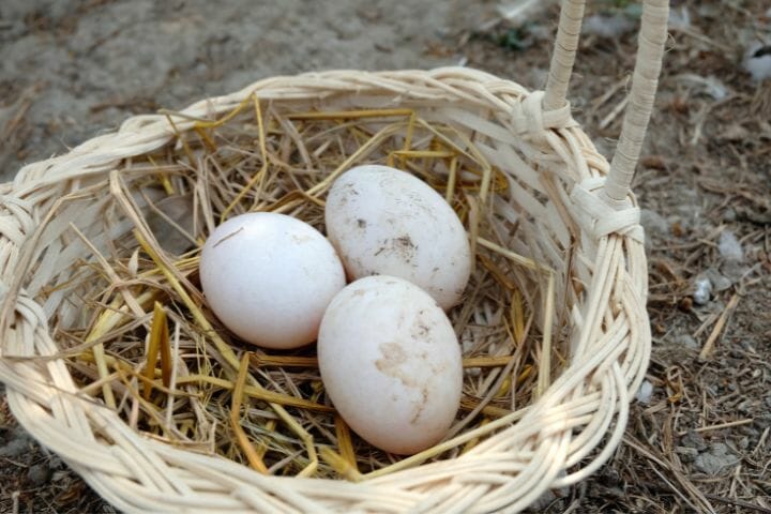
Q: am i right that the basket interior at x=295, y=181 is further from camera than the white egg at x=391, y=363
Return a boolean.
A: True
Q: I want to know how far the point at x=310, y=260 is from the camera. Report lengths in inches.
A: 19.7 in
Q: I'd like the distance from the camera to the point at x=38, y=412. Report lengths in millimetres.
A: 434 mm
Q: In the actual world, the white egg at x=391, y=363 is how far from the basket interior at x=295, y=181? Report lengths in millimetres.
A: 132 mm
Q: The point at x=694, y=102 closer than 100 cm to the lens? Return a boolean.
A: True
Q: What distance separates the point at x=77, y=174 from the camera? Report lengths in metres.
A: 0.518 m
